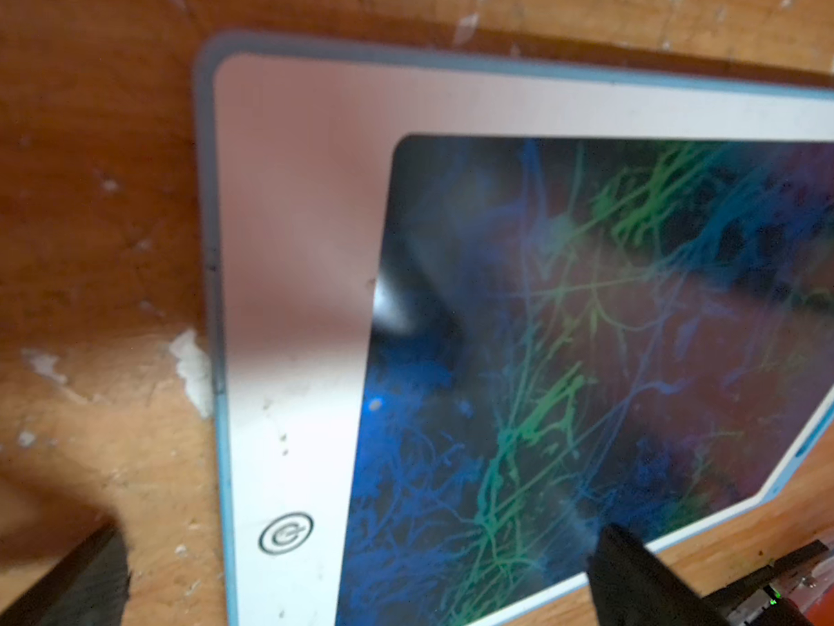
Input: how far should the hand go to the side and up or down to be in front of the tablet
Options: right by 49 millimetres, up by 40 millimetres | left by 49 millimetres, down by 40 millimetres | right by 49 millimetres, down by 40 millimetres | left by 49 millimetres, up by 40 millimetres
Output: right by 49 millimetres, up by 40 millimetres
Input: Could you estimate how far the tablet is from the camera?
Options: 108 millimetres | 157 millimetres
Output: 108 millimetres
